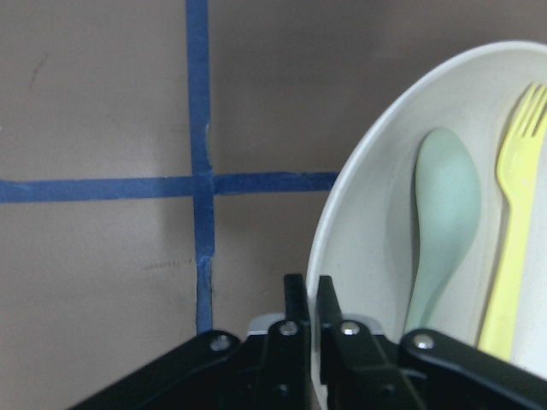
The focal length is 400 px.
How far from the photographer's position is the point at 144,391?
0.088m

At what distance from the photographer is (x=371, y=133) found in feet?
0.480

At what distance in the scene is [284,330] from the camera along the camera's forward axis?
111 millimetres

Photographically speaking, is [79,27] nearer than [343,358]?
No

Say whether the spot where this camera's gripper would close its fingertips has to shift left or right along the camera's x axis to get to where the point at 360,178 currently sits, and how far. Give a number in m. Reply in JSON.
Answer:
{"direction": "right", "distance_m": 0.021}

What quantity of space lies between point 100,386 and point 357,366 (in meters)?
0.174

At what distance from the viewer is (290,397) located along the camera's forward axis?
0.079m

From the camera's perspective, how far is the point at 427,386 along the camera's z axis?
10.1 cm

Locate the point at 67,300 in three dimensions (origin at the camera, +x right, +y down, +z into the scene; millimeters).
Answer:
(-106, 48, 199)

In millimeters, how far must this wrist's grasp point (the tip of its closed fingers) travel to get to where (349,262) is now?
27

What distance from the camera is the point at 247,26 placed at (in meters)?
0.191

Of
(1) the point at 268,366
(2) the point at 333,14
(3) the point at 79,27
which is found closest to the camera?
(1) the point at 268,366

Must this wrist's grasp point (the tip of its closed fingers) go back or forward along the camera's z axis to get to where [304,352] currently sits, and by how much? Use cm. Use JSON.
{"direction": "back", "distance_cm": 5.6}

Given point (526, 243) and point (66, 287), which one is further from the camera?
point (526, 243)

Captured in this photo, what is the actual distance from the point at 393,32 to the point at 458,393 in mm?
175

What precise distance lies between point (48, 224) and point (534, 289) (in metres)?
0.268

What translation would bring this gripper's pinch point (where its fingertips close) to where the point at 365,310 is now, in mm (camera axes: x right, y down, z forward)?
(27, 10, 23)

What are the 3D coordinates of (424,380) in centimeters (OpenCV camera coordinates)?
(3.6, 4.5, 10.1)

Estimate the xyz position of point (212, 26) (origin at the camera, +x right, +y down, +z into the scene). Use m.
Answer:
(-0.032, -0.083, 0.188)

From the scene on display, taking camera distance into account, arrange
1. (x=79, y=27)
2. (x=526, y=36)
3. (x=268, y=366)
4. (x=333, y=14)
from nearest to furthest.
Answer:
(x=268, y=366) < (x=79, y=27) < (x=333, y=14) < (x=526, y=36)

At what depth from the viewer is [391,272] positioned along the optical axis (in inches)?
7.32

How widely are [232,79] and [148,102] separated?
0.136ft

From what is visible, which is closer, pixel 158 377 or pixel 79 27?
pixel 158 377

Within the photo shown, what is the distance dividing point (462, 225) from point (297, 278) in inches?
3.64

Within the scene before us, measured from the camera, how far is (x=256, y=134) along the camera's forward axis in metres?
0.202

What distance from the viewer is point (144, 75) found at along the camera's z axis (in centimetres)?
18.7

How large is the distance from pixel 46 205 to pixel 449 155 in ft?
0.615
